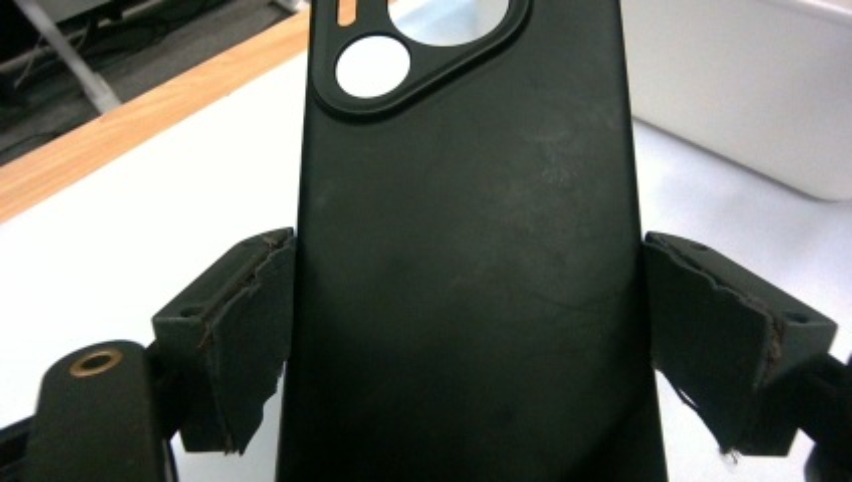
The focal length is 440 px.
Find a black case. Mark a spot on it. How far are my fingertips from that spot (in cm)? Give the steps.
Where the fingertips would meet: at (463, 270), depth ≈ 11.4 cm
Black case: at (471, 374), depth ≈ 8.2 cm
Ahead = object depth - fingertip depth = 8.2 - 11.4 = -3.2 cm
Right of the fingertips ≈ -0.1 cm
Down from the fingertips ≈ 1.7 cm
Total distance = √(ahead² + right² + down²) = √((-3.2)² + (-0.1)² + 1.7²) = 3.6 cm
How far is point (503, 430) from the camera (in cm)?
8.1
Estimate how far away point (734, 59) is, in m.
0.22
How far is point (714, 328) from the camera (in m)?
0.07
